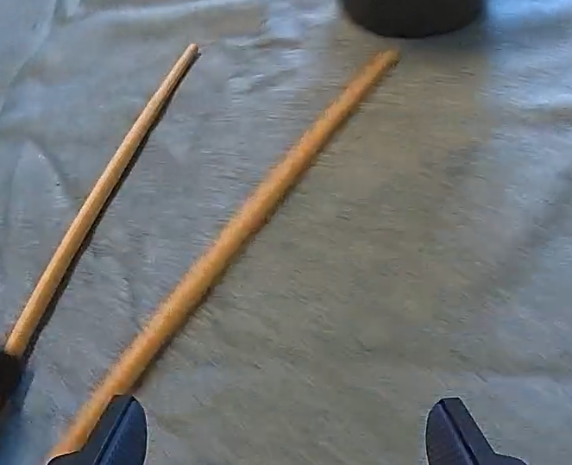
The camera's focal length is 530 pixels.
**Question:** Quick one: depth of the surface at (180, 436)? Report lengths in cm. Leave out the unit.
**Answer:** 15.4

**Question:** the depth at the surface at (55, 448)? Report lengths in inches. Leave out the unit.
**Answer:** 6.3

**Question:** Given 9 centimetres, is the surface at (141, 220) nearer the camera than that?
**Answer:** nope

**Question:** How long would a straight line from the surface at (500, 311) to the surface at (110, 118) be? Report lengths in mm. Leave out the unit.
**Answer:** 195

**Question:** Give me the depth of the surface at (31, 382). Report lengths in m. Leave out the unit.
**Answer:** 0.179

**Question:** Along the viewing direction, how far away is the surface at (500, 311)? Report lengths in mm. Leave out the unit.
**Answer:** 150

